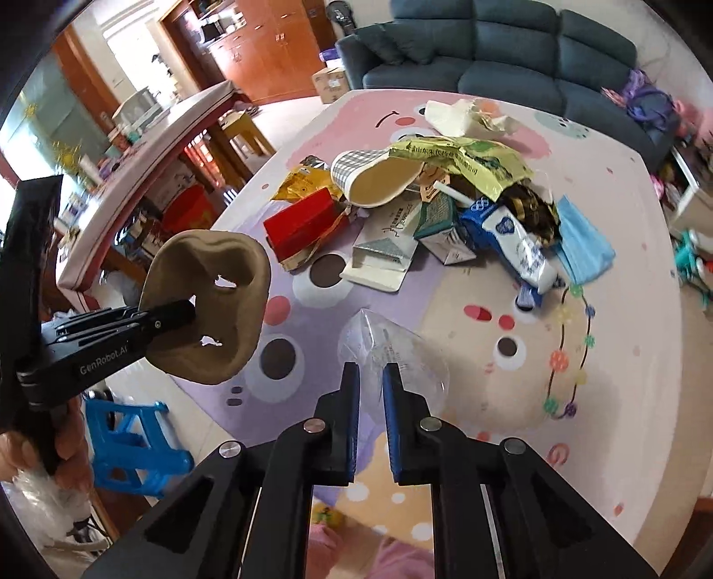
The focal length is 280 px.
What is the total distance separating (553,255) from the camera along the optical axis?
0.230 meters

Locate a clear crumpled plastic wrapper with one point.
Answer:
(397, 352)

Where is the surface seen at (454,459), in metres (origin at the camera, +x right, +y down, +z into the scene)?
(0.023, 0.041, 0.062)

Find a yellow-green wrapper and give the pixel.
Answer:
(468, 163)

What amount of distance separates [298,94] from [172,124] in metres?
1.935

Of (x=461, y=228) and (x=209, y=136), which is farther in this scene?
(x=209, y=136)

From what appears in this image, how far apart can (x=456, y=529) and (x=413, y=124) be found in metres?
0.484

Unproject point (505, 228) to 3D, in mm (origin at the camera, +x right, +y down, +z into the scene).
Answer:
(105, -58, 183)

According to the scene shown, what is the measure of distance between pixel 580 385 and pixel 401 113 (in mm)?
487

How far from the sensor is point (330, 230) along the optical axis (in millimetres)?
267

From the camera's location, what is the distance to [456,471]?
58mm

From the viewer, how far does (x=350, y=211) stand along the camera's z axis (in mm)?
265

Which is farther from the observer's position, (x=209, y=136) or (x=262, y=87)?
(x=262, y=87)

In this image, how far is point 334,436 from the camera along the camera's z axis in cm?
7.7

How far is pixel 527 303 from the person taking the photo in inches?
7.65

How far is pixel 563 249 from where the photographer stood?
0.222 m

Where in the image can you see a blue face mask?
[584,243]

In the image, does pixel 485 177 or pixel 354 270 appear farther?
pixel 354 270

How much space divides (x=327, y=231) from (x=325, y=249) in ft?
0.089

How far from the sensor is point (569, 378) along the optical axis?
0.182 meters
